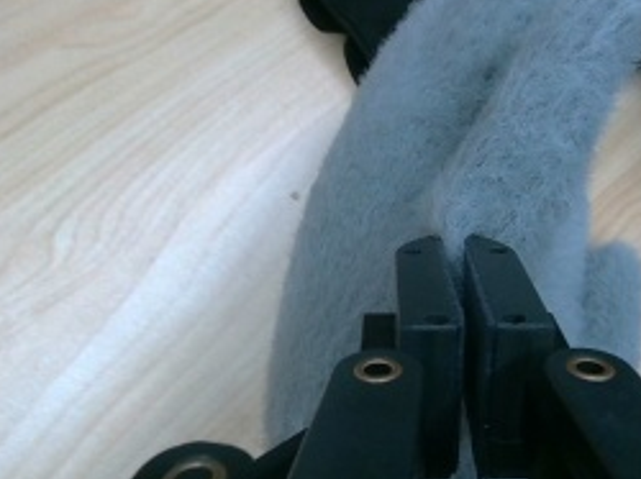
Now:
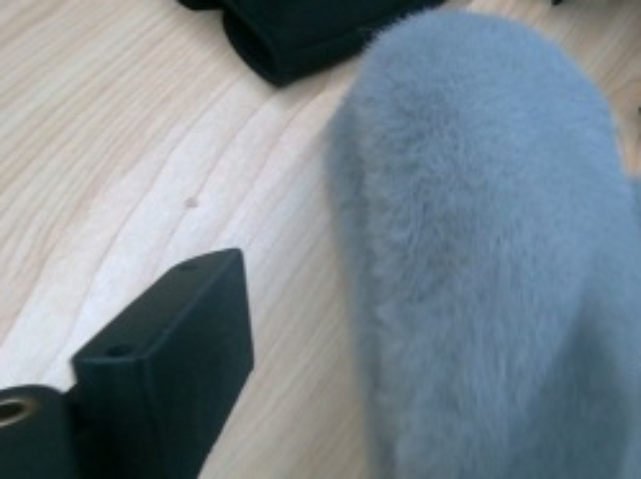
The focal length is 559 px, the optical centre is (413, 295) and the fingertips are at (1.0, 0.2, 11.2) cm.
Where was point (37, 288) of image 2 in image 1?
[170, 242]
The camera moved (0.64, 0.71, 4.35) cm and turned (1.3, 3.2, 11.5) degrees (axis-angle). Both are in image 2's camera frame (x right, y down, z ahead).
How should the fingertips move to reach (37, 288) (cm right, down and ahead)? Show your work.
In image 1: (170, 242)
Lens distortion: small
Without the rotation = (170, 242) rotated by (-1.3, -3.2, -11.5) degrees = (128, 307)
Shift in x = 128 - 37 = 91 px
Pixels from centre = 128 - 413 = -285 px
Depth = (focal length · move right - pixels from centre · move ahead) / shift = (559 · 0.64 - (-285) · 4.35) / 91 = (357.76 - (-1239.75)) / 91 = 1597.51 / 91 = 17.6 cm
Right of the camera ≈ -12.0 cm
Down from the camera ≈ -0.2 cm
From the fingertips = (right, down, depth) - fingertips = (-12.0, -0.2, 17.6) - (1.0, 0.2, 11.2) = (-13.0, -0.4, 6.4) cm
Between the fingers? no
